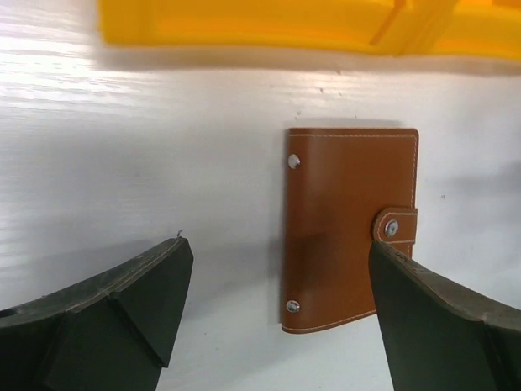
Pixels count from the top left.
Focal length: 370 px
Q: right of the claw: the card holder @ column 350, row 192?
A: Yes
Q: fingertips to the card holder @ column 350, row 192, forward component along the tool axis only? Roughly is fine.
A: Still 4cm.
